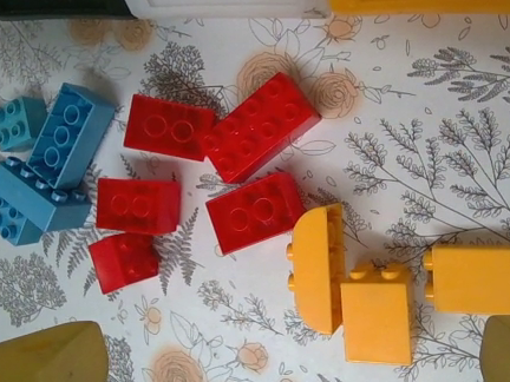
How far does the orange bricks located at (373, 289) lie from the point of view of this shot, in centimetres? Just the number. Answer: 21.9
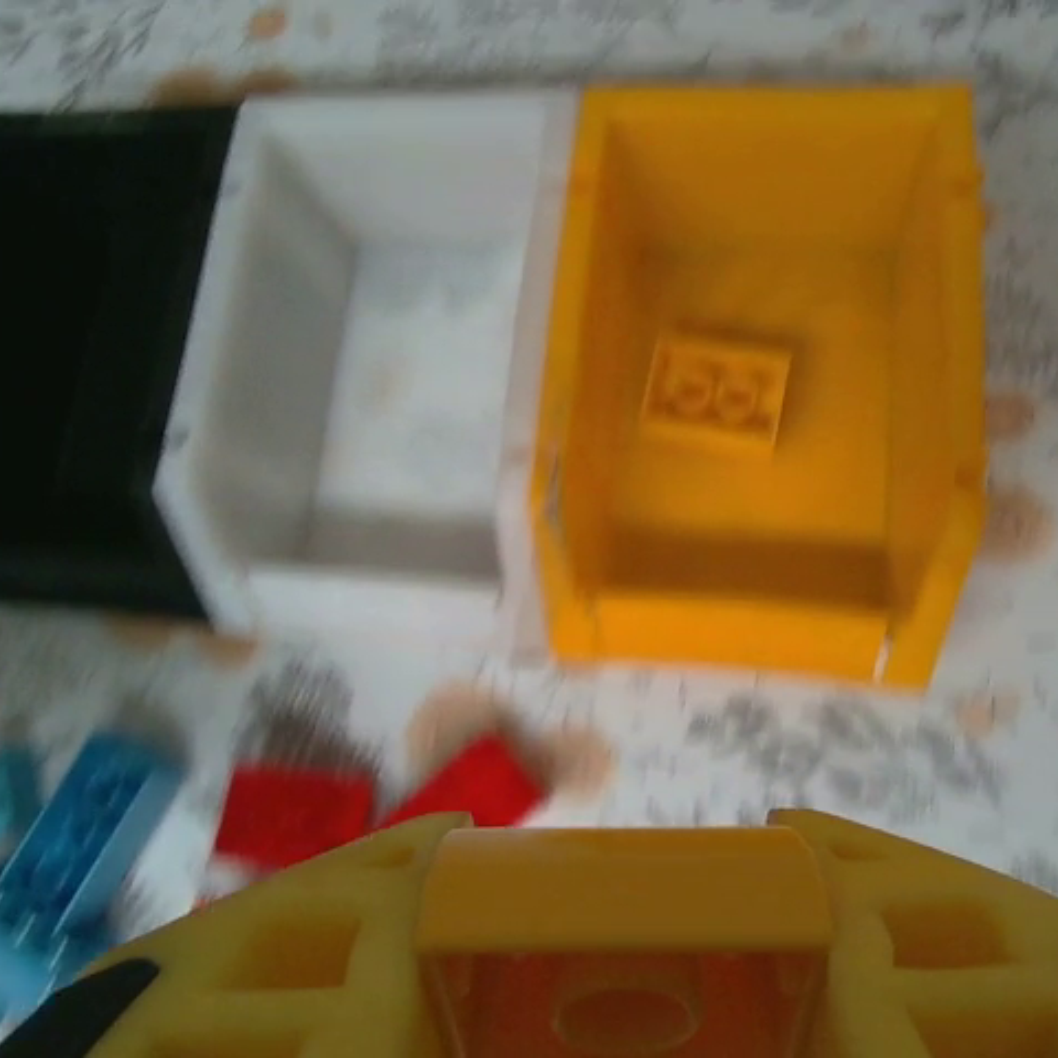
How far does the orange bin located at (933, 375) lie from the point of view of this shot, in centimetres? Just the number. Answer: 26.1
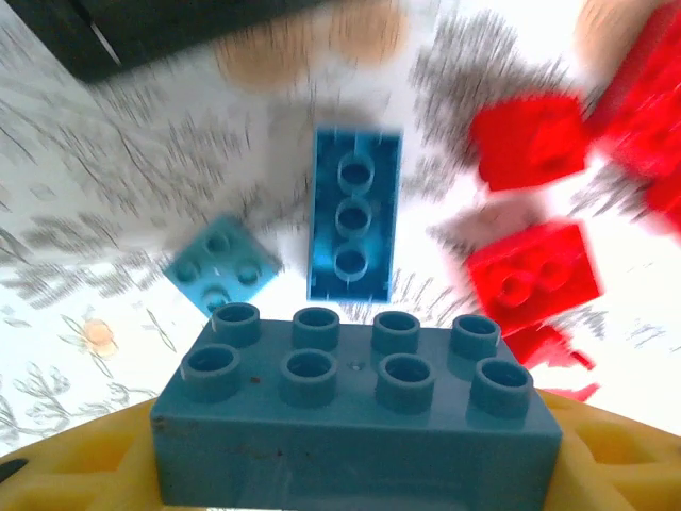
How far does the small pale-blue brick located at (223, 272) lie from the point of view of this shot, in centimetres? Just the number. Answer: 15.5
